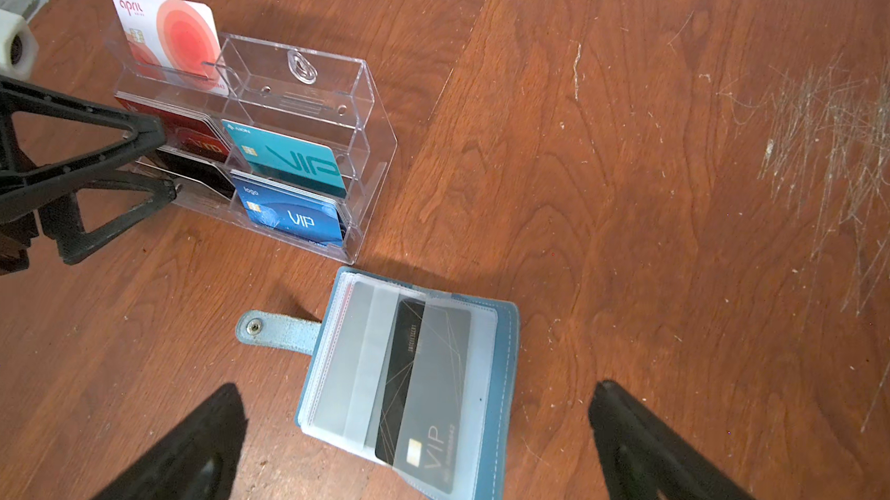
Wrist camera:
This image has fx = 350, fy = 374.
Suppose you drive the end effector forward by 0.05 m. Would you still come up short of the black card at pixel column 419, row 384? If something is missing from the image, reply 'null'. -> Yes.
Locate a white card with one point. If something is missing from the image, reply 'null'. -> column 167, row 36
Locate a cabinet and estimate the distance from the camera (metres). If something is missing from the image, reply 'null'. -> null
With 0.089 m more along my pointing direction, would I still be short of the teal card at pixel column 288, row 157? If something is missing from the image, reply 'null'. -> Yes.
